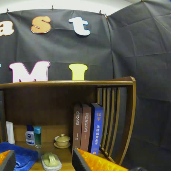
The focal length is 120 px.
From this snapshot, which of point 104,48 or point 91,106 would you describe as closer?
point 91,106

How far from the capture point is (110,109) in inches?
21.28

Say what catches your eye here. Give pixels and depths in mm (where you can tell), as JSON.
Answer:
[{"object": "saucer", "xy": [61, 146], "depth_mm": 544}, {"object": "blue towel", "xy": [18, 158]}, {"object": "white tube", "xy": [10, 132], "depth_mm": 500}]

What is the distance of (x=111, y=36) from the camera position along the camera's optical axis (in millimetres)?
1193

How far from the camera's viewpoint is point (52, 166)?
13.78 inches

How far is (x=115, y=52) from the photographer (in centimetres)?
116.7

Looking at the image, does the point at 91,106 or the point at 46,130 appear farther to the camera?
the point at 46,130

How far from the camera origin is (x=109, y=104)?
539 mm

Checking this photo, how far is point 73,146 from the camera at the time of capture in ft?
1.622

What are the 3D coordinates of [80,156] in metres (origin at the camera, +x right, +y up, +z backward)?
(0.000, -0.084, -0.111)

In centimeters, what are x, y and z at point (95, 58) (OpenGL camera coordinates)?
(9.9, 28.0, -109.7)

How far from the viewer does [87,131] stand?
510 millimetres

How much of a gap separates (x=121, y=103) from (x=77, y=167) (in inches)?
37.07

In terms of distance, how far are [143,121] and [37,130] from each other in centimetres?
78.7

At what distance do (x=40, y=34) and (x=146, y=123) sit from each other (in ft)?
3.980

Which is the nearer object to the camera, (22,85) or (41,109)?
(22,85)

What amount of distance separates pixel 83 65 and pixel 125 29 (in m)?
0.618

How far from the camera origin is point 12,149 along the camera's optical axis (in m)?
0.378
